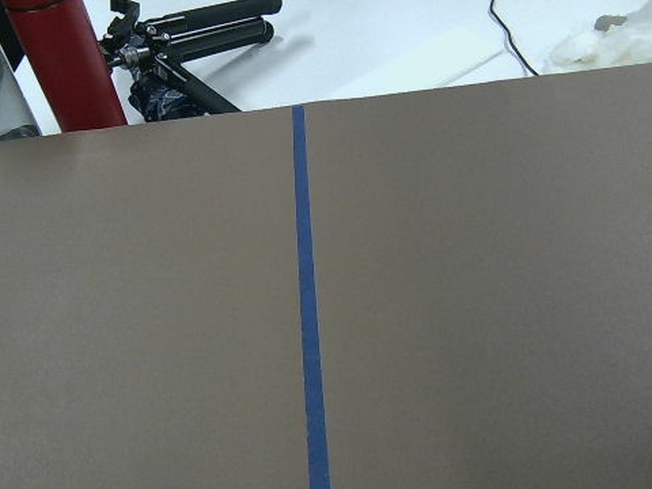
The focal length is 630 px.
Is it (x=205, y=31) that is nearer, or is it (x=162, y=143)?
(x=162, y=143)

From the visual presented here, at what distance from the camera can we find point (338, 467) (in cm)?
31.8

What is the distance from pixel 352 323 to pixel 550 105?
10.19 inches

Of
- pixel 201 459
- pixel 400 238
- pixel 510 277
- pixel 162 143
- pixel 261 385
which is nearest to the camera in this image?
pixel 201 459

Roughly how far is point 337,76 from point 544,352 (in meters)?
0.493

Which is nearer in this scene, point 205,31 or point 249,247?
point 249,247

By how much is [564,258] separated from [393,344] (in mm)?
122

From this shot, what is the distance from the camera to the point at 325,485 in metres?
0.313

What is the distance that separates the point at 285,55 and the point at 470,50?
0.229 m

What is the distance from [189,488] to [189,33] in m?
0.554

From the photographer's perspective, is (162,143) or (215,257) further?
(162,143)

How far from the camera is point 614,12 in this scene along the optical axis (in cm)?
79.8

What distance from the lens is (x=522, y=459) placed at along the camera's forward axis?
0.314 metres

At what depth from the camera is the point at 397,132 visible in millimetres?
498

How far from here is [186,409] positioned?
13.68 inches

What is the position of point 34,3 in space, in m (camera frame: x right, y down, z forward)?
(-0.241, -0.200, 0.504)

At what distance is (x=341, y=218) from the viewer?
17.24 inches

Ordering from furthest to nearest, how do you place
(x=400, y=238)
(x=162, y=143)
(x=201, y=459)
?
(x=162, y=143) → (x=400, y=238) → (x=201, y=459)

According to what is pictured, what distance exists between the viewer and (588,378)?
34.0 cm

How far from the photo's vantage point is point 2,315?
1.329 feet

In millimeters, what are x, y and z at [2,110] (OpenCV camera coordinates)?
(-290, -120, 548)

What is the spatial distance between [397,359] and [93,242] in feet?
0.765

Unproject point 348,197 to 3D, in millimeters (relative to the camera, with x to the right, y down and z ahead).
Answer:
(16, -34, 452)
